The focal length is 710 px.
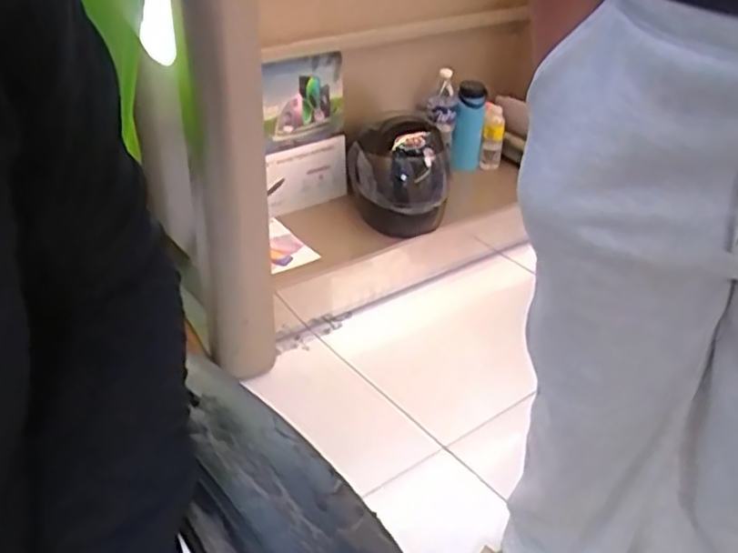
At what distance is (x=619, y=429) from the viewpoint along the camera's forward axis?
0.794 metres

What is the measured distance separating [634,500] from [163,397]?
0.679 m

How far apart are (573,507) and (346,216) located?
1.065 metres

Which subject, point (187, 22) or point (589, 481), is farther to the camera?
point (187, 22)

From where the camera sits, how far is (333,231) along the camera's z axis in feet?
6.014

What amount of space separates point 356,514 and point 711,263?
0.401 m

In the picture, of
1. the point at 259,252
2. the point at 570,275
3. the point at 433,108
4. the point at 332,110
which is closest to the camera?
the point at 570,275

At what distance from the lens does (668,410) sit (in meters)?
0.732

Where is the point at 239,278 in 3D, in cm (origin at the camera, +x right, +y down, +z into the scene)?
(-24.5, 0.4, 134.8)

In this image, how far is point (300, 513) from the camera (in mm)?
346

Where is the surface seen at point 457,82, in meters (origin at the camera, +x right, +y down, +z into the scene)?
(0.254, -0.560, 2.052)

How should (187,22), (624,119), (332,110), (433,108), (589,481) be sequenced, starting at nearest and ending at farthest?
(624,119), (589,481), (187,22), (332,110), (433,108)

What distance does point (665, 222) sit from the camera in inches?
23.17

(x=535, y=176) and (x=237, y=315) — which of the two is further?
(x=237, y=315)

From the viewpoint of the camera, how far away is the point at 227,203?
1.297 metres

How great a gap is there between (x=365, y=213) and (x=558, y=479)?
43.91 inches

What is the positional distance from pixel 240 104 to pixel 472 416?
767 mm

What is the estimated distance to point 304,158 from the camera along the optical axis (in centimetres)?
179.4

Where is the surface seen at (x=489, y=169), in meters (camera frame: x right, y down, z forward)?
(0.351, -0.312, 2.079)

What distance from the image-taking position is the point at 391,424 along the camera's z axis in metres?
1.477

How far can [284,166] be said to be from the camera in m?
1.800

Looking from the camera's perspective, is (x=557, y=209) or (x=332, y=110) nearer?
(x=557, y=209)

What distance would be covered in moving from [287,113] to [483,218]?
27.76 inches
